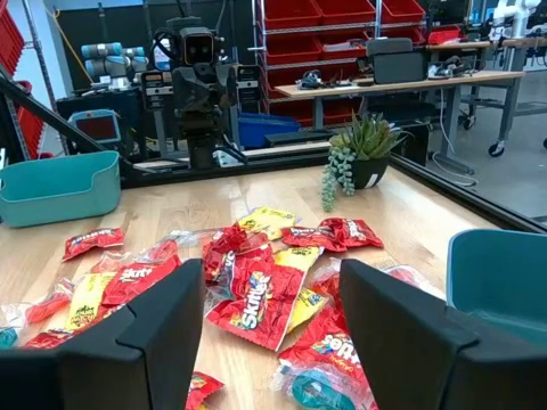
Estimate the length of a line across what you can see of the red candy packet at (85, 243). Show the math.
Real size ≈ 7.8 cm
Opposite edges: (65, 249), (122, 233)
Apparent size = √((122 - 65)² + (249 - 233)²) = 59 px
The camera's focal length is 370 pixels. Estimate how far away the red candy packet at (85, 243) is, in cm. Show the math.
Depth = focal length × real size / apparent size = 370 × 7.8 / 59 = 48.9 cm
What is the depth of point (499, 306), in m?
0.31
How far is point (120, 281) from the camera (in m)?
0.38
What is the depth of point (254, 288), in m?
0.35
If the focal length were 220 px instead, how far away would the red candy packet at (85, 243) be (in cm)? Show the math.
Depth = focal length × real size / apparent size = 220 × 7.8 / 59 = 29.1 cm
